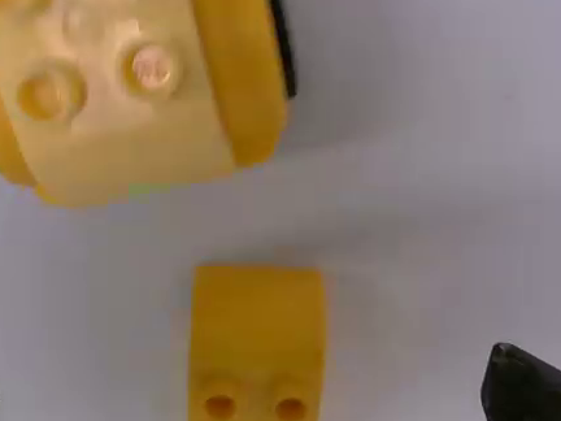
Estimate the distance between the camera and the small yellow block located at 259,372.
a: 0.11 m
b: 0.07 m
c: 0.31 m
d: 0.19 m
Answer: a
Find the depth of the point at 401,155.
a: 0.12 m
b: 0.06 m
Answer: a
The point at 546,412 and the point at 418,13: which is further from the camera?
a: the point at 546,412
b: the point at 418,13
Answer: b
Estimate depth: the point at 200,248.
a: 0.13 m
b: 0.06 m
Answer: a
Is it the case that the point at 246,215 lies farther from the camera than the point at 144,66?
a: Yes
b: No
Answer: a
